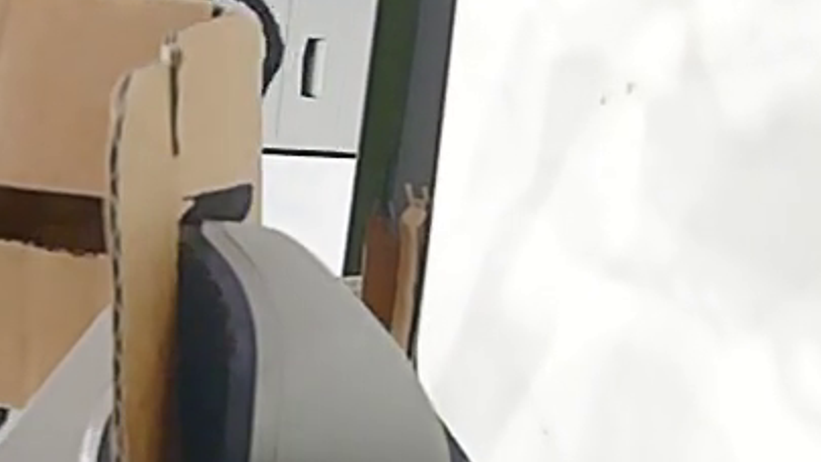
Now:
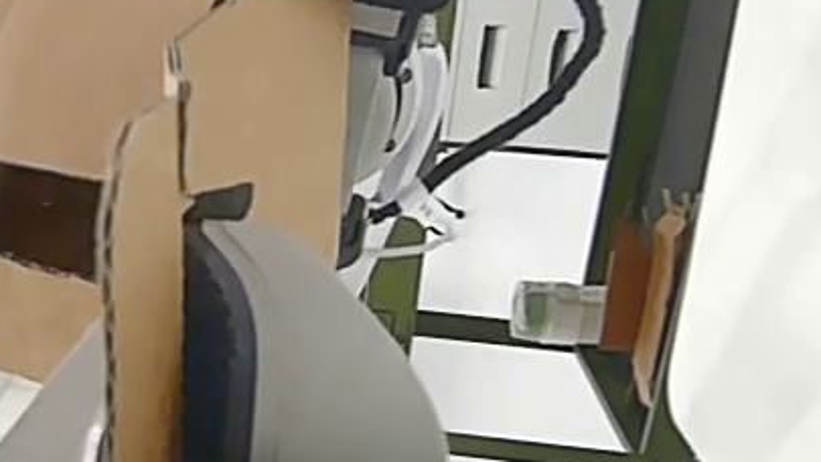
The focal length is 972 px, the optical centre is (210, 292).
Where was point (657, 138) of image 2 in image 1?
[398, 138]
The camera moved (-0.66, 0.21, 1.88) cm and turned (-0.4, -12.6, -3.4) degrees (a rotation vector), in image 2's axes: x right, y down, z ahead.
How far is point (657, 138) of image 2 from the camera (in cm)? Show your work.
Same point in image 1: (398, 138)
Lens distortion: too large to triangulate
Depth ≈ 110.1 cm
